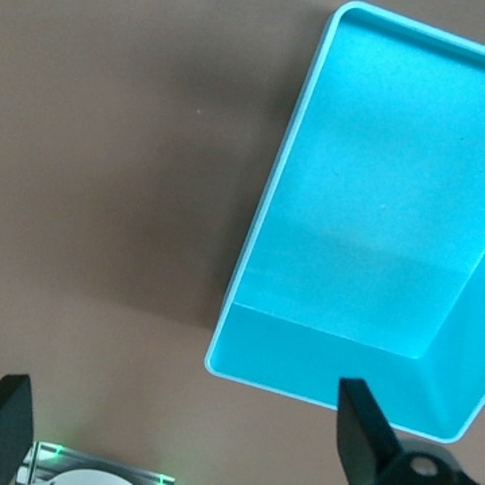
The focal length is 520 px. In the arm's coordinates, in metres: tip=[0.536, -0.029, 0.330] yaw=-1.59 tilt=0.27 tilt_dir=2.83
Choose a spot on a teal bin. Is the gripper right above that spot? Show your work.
Teal bin: at (453, 173)
Going straight down, the gripper lands at: (235, 134)
Gap right in the image ≈ 0.198 m
Gap up in the image ≈ -0.034 m
Image right, in the arm's axes = (cos(yaw), sin(yaw)) = (cos(-1.59), sin(-1.59)) = (-0.019, -1.000)
Image up, in the arm's axes = (-sin(yaw), cos(yaw)) = (1.000, -0.019)
Move = gap right × image right + gap up × image up = 0.198 × (-0.019, -1.000) + (-0.034) × (1.000, -0.019) = (-0.038, -0.197) m
New position = tip + move = (0.536, -0.029) + (-0.038, -0.197) = (0.498, -0.226) m
Distance to move = √((-0.038)² + (-0.197)²) = 0.201 m
Lined up (within 0.02 m)? 0.201 ≥ 0.02, so no
